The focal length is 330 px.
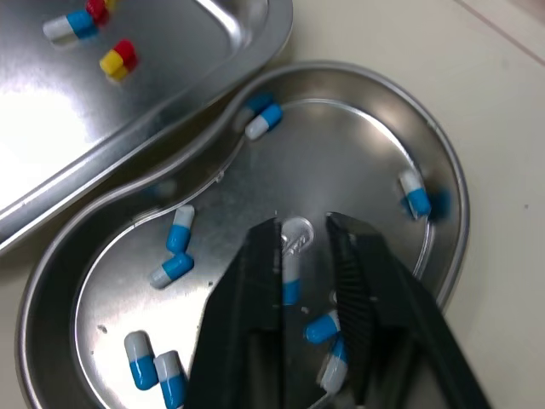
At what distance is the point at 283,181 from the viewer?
0.483 feet

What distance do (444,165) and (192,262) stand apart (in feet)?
0.364

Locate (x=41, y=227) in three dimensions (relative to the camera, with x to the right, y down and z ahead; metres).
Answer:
(-0.080, 0.007, 0.115)

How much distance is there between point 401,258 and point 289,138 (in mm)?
72

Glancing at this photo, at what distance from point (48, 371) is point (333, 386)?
9.3cm

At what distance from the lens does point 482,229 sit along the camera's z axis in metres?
0.146

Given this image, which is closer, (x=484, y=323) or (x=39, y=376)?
(x=39, y=376)

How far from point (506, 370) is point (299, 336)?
0.082m

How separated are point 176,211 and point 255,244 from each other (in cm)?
5.9

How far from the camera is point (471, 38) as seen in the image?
18.7cm

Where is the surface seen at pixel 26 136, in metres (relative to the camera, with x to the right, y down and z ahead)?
(-0.110, -0.031, 0.147)

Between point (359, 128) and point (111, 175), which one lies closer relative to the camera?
point (111, 175)

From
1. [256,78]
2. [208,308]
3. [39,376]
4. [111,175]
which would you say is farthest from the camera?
[256,78]

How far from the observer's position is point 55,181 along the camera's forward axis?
0.118m

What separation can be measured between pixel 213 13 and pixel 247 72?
6.4 cm

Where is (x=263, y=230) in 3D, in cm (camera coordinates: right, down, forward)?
(-0.3, 0.7, 9.6)

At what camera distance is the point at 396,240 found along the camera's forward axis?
0.464 feet

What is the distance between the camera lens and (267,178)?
0.147 meters

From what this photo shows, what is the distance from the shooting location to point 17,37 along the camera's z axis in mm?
165

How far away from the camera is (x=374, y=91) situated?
152 mm

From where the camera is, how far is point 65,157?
145 millimetres

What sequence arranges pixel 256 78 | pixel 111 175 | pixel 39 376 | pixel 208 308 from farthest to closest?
1. pixel 256 78
2. pixel 111 175
3. pixel 39 376
4. pixel 208 308
